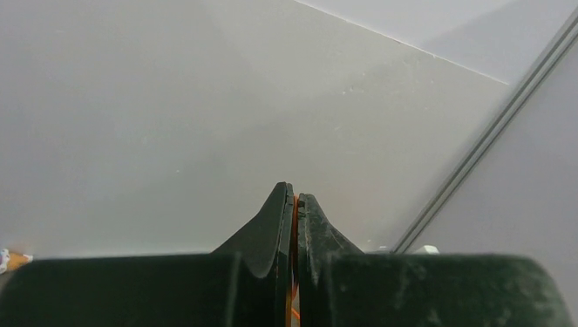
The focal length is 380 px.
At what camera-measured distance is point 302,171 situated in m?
0.803

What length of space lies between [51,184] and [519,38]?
93.2 centimetres

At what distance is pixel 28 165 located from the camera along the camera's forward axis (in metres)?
0.594

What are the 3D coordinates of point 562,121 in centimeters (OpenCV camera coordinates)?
(59.8, -9.1, 78.9)

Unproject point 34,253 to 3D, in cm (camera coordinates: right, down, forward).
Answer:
(-46.4, 16.4, 70.5)

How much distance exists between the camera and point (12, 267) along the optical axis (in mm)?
674

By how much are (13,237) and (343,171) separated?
0.634 metres

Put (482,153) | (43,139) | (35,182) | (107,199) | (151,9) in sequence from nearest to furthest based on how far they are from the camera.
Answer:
(151,9) → (43,139) → (35,182) → (107,199) → (482,153)

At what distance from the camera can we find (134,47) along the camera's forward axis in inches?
20.96

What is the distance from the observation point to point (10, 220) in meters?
0.645

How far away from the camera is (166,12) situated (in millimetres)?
517

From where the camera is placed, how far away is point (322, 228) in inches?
4.01

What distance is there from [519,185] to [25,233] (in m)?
1.017

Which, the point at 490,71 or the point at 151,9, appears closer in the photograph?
the point at 151,9

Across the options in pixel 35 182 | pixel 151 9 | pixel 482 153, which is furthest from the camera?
pixel 482 153

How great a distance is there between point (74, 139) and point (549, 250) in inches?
37.16

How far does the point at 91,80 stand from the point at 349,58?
0.412 meters

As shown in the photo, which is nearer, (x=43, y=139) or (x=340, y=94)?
(x=43, y=139)

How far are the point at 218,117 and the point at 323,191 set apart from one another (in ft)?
1.081

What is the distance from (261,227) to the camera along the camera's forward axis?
0.101 m

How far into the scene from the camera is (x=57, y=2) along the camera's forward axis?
46.8 centimetres

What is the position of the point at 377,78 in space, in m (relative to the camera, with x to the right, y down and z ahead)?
(0.169, -0.163, 0.710)
